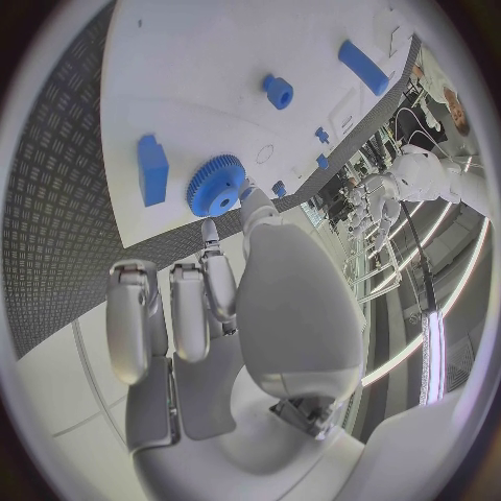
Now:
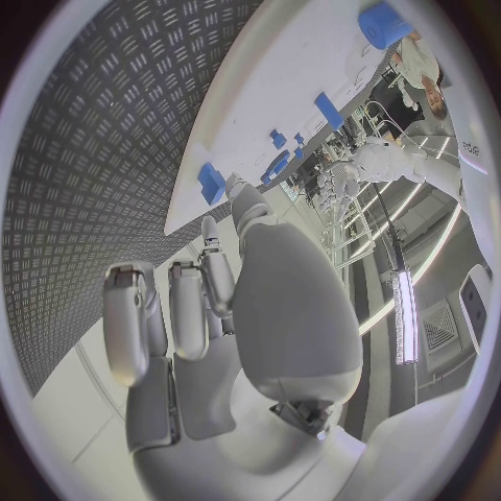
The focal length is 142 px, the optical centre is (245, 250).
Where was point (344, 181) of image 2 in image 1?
[382, 198]
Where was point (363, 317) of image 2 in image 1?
[383, 359]
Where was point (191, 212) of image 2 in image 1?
[148, 213]
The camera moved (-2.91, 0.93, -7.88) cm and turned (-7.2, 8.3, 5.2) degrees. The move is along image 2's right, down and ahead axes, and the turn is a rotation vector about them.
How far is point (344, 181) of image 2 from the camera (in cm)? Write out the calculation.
Match in image 1: (382, 198)
Lens distortion: too large to triangulate
Depth by eye ~ 31.2 cm
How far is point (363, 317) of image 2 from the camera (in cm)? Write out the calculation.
Match in image 1: (383, 359)
Lens distortion: too large to triangulate
Depth by eye ~ 191.6 cm
